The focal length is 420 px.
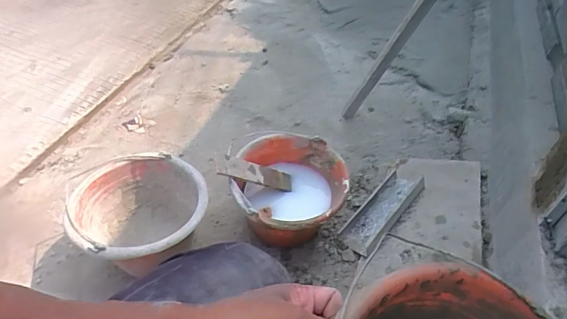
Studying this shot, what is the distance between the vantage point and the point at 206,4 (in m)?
1.821

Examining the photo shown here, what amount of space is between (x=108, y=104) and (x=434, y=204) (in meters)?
0.936

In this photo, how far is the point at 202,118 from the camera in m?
1.198

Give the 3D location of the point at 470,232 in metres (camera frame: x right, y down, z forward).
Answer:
(0.388, 0.151, 0.867)

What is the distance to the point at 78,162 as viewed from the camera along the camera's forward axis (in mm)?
1060

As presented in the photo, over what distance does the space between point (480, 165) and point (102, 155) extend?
0.944m

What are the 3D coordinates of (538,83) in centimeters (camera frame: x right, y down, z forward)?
(57.5, -17.2, 94.2)

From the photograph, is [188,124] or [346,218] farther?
[188,124]

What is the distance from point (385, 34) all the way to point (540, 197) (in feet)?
3.318

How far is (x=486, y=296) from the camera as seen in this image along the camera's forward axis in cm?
38.1

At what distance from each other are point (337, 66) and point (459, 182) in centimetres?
64.7

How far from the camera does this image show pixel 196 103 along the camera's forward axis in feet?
4.111

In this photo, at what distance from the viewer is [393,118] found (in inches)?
49.75

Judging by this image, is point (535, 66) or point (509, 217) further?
point (535, 66)

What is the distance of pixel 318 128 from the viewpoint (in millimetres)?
1206

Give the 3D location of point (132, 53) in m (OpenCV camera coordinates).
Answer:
(-0.514, -0.359, 1.420)

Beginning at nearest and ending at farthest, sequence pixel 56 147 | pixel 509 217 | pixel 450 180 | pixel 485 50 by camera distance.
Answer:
pixel 509 217 → pixel 450 180 → pixel 56 147 → pixel 485 50

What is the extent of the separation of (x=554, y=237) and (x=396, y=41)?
2.004 ft

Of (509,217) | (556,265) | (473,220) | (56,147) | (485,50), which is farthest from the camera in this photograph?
(485,50)

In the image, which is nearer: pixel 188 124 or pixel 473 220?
pixel 473 220

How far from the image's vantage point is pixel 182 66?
1.338 metres

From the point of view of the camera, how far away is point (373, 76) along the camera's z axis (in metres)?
1.109

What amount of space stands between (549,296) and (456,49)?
1136mm
